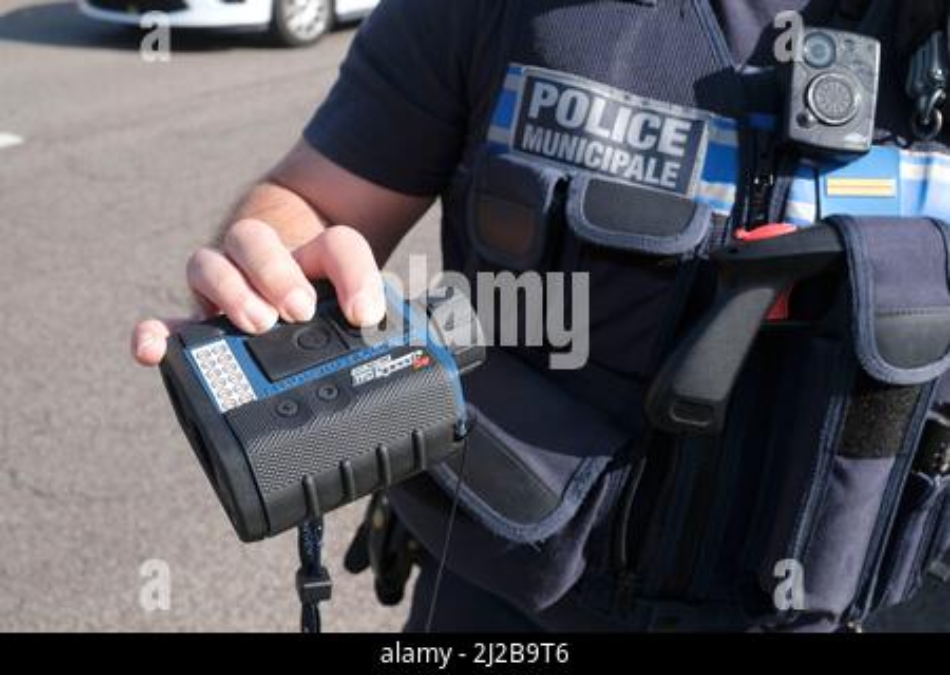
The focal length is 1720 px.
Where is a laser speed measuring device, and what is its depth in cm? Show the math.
Pixel: (321, 406)
Edges: (191, 444), (482, 359)
Size in pixels = √((482 − 191)² + (444 − 359)²) = 303 px
Real size ≈ 15.5 cm
Distance from the camera = focal length × real size ÷ size in pixels = 1720 × 15.5 ÷ 303 = 88.0 cm
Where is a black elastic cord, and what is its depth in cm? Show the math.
Pixel: (446, 538)
Edges: (427, 631), (467, 444)
Size in pixels = √((467 − 427)² + (631 − 444)²) = 191 px
Real size ≈ 11.8 cm
Distance from the camera = focal length × real size ÷ size in pixels = 1720 × 11.8 ÷ 191 = 106.3 cm
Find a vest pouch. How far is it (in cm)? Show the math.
Pixel: (520, 486)
Edges: (495, 593), (545, 378)
Size in pixels = √((545 − 495)² + (593 − 378)²) = 221 px
Real size ≈ 13.1 cm
Distance from the camera = focal length × real size ÷ size in pixels = 1720 × 13.1 ÷ 221 = 102.0 cm
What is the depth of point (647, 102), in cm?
97.2
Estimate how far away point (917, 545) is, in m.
1.027
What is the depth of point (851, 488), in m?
0.974
